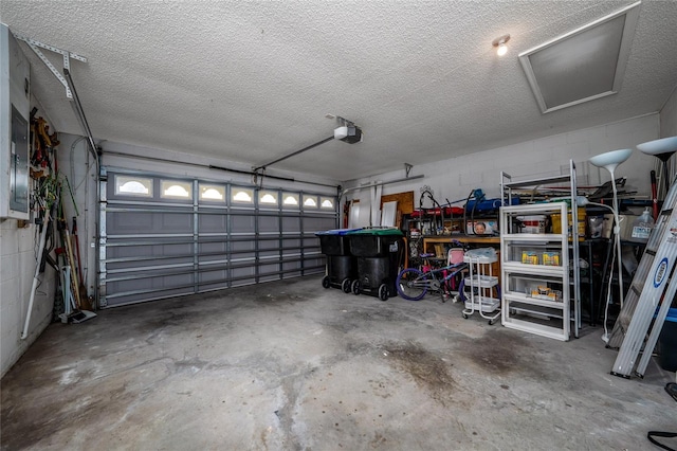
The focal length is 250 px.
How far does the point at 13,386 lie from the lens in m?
1.93

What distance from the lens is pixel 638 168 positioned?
11.7 feet

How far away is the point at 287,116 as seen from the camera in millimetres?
3410

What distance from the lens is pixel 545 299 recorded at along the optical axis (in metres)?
2.77

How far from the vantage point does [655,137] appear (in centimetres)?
344

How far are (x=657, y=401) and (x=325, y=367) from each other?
91.7 inches

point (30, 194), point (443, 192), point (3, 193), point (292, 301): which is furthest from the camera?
point (443, 192)

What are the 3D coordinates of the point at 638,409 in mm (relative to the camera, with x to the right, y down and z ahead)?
(1961, 1200, 1634)

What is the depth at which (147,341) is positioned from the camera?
2750 millimetres

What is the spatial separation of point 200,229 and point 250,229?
3.37 ft

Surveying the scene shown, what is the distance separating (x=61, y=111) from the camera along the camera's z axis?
10.6 ft

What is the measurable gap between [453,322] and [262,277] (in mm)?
4241

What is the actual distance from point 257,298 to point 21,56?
12.7 feet

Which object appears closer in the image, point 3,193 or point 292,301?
point 3,193

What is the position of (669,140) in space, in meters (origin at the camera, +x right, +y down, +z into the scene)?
(3.06, -0.79, 2.32)

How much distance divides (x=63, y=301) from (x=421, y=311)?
510 centimetres

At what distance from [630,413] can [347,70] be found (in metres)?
3.34

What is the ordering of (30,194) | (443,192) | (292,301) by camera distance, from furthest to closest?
(443,192)
(292,301)
(30,194)

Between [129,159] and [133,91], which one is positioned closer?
[133,91]

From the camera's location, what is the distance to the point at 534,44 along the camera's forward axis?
6.90 feet

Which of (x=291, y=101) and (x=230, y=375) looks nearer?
(x=230, y=375)

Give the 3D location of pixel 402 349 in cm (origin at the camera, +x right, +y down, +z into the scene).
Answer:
(63, 123, 247)

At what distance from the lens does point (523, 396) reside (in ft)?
5.80
